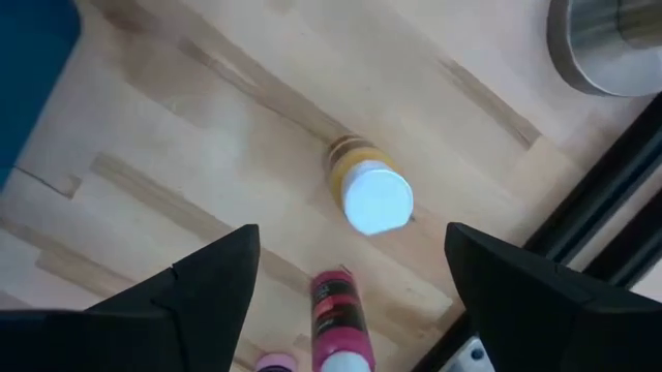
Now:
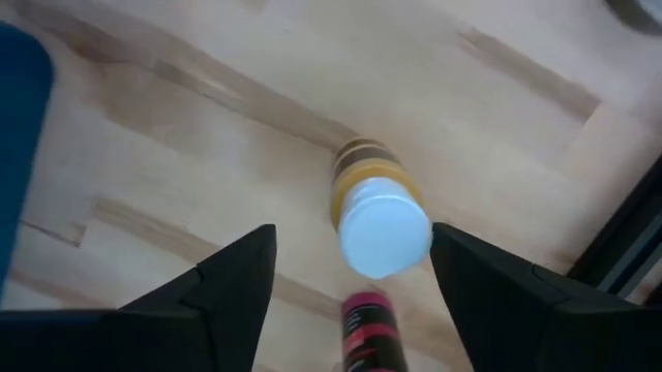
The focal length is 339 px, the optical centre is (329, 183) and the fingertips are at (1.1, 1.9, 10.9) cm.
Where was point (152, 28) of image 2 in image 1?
[184, 8]
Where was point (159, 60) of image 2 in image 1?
[185, 38]
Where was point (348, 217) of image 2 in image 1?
[352, 185]
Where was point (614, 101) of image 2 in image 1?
[550, 137]
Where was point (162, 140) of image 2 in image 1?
[173, 109]
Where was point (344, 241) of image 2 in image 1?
[347, 205]
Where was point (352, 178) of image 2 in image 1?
[354, 159]
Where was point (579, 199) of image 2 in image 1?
[518, 210]
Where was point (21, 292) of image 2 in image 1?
[4, 238]
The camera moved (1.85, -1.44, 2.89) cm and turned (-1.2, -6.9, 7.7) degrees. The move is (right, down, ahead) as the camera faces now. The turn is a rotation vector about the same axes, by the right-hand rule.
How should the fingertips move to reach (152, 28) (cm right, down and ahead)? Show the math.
In image 1: (184, 8)
Lens distortion: small
Corrected for the turn = (184, 8) rotated by (1.2, 6.9, -7.7) degrees = (207, 25)
Shift in x = 207 - 152 = 55 px
Pixels from centre = 207 - 329 = -122 px
Depth = (focal length * move right - pixels from centre * move ahead) / shift = (339 * 1.85 - (-122) * 2.89) / 55 = (627.15 - (-352.58)) / 55 = 979.73 / 55 = 17.8 cm
Right of the camera: about -9.4 cm
Down from the camera: about -8.3 cm
From the fingertips = (right, down, depth) - fingertips = (-9.4, -8.3, 17.8) - (1.1, 1.9, 10.9) = (-10.5, -10.2, 6.9) cm
Is that point where the fingertips would close? no
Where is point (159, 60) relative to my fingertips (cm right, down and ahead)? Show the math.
In image 1: (185, 38)
Lens distortion: small
Corrected for the turn = (185, 38) rotated by (1.2, 6.9, -7.7) degrees = (212, 54)
Shift in x = 212 - 159 = 53 px
Pixels from centre = 212 - 329 = -117 px
Depth = (focal length * move right - pixels from centre * move ahead) / shift = (339 * 1.85 - (-117) * 2.89) / 53 = (627.15 - (-338.13)) / 53 = 965.28 / 53 = 18.2 cm
Right of the camera = (x - centre x) * depth / focal length = (159 - 329) * 18.2 / 339 = -9.1 cm
Down from the camera = (y - centre y) * depth / focal length = (60 - 183) * 18.2 / 339 = -6.6 cm
From the fingertips = (right, down, depth) - fingertips = (-9.1, -6.6, 18.2) - (1.1, 1.9, 10.9) = (-10.2, -8.5, 7.3) cm
Is that point where the fingertips would close? no
